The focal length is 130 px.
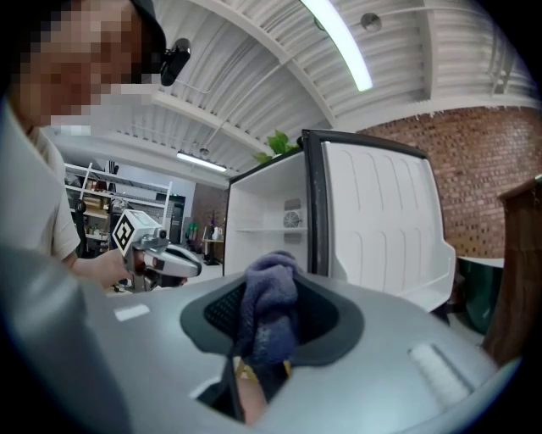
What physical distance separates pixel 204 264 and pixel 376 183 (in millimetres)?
4019

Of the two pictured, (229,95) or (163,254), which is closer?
(163,254)

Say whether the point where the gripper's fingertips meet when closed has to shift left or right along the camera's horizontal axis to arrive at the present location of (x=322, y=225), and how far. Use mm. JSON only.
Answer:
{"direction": "right", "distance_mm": 93}

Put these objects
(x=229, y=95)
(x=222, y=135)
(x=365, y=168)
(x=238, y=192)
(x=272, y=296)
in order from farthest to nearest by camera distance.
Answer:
(x=222, y=135), (x=229, y=95), (x=238, y=192), (x=365, y=168), (x=272, y=296)

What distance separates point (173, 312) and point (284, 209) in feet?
1.85

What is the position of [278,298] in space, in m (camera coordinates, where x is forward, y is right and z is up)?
(0.075, 0.004, -0.058)

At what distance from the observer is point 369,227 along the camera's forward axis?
216 mm

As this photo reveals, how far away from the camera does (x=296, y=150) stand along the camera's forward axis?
1.095 feet

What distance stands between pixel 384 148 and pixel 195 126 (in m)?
2.94

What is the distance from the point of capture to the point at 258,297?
3.04 inches

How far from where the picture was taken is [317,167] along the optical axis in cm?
23.3

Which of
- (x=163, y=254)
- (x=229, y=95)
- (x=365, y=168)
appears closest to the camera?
(x=163, y=254)

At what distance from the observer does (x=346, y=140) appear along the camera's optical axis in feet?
0.80

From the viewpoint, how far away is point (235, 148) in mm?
2761

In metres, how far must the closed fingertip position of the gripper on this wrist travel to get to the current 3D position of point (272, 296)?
0.03

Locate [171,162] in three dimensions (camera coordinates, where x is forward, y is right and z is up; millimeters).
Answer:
(2817, -2746, 1340)

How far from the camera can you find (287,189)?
1.796 feet

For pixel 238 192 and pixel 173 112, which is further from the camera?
pixel 173 112

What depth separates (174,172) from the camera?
2.94 metres

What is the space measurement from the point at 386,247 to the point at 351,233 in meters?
0.09

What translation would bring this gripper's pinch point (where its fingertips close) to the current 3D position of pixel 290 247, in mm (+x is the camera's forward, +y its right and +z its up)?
(426, 82, -99)

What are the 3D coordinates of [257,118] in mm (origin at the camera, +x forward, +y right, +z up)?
(1967, -275, 1658)

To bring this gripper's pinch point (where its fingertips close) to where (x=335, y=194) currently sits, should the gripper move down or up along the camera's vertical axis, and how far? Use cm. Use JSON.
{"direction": "up", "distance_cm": 8.5}

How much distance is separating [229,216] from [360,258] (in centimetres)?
47.5

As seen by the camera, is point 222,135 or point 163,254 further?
point 222,135

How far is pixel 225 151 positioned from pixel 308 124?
6.496ft

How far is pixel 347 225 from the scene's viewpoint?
21.8 centimetres
